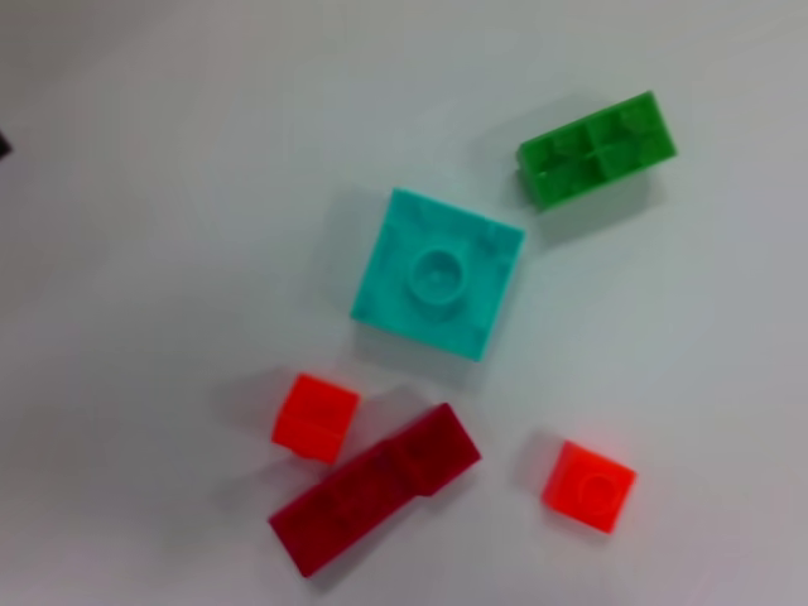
(1) Would you say the teal square block at [442, 264] is wider than 21 mm?
Solution: Yes
(2) From the image, estimate how long the green block at [619, 142] really is.
Solution: Probably 33 mm.
(3) Give your best guess for how wide the green block at [619, 142] is.
Solution: It's about 15 mm across.
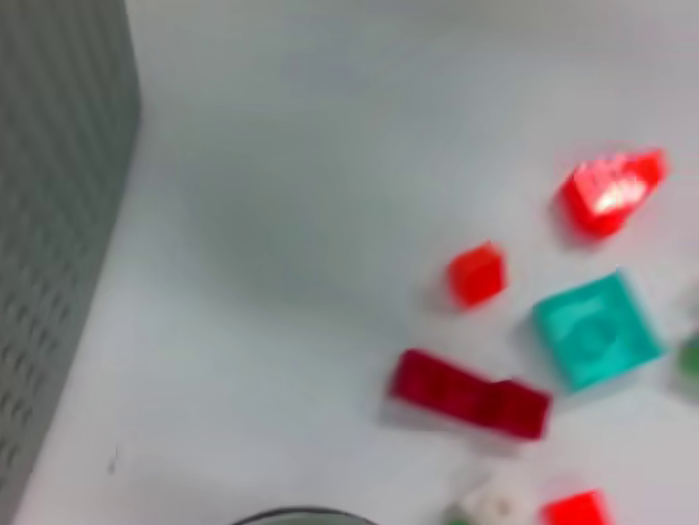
(4) Give your best guess for how wide the teal square at [592, 328] is.
Solution: It's about 33 mm across.
